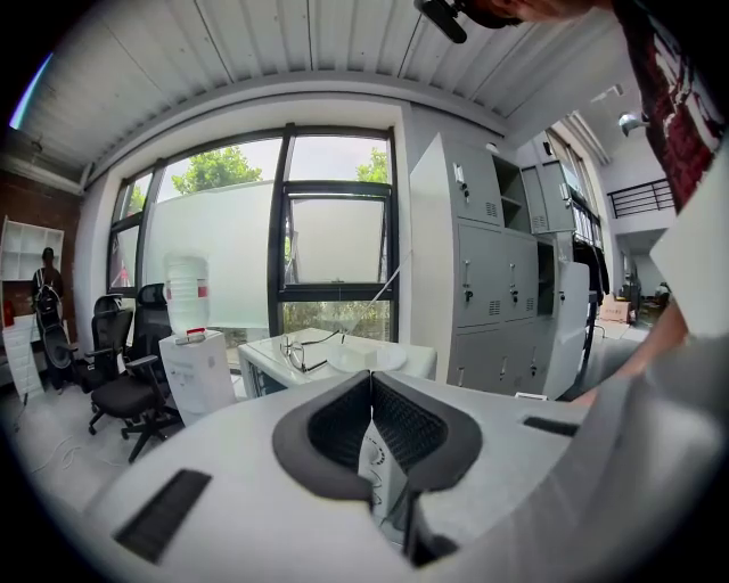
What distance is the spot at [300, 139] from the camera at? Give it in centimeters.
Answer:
Around 123.4 centimeters
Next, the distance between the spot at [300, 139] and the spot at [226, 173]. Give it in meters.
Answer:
Around 0.753 meters
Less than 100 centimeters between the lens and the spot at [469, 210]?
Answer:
Yes
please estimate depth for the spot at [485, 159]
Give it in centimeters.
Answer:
Around 64.2 centimeters
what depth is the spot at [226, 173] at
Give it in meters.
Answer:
Around 1.127 meters
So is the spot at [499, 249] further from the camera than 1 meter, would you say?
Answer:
No
